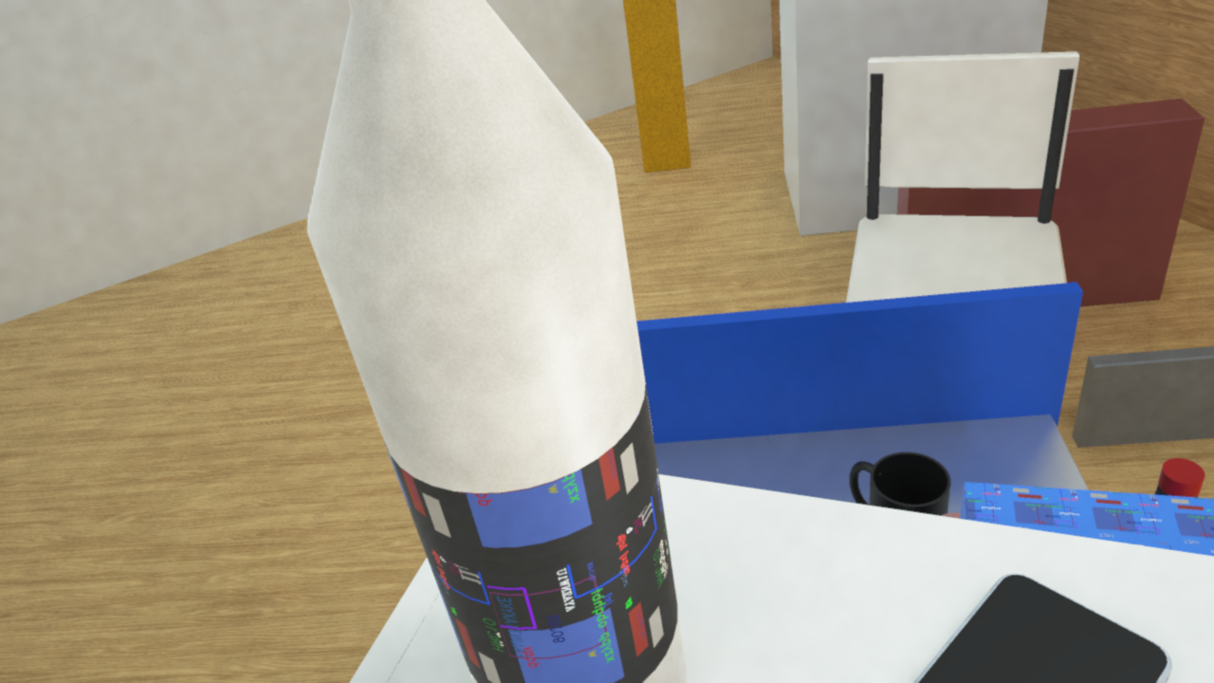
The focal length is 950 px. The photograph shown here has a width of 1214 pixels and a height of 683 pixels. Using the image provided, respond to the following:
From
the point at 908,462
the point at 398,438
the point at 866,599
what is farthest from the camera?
the point at 908,462

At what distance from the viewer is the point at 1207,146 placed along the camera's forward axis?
276.0 cm

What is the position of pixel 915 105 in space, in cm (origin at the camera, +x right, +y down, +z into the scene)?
(68.4, -52.2, 210.3)

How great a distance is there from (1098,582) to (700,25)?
4.104 metres

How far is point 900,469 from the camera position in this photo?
3.312 ft

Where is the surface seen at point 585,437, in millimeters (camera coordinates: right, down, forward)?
(-6, 28, 279)

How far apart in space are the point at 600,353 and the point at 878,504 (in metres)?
0.766

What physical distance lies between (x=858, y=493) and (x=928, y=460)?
93mm

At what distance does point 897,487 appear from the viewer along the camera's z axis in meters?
1.025

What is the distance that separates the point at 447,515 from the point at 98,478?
2.721 metres

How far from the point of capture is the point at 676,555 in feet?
1.482

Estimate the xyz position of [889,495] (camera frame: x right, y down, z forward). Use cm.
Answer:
(30.6, 16.7, 103.1)

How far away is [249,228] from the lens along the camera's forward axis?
3681 millimetres

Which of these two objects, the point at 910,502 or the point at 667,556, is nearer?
the point at 667,556

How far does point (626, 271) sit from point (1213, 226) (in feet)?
10.339

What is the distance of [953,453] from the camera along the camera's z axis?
113.5 centimetres

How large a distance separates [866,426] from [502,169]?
1028mm

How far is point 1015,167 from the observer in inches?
83.56

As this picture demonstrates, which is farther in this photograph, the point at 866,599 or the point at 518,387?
the point at 866,599

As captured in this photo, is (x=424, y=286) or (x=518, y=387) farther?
(x=518, y=387)

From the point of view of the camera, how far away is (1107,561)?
416 mm

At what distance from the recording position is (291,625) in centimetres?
211.5

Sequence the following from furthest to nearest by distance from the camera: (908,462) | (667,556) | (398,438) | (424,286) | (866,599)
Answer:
(908,462) > (866,599) > (667,556) > (398,438) > (424,286)
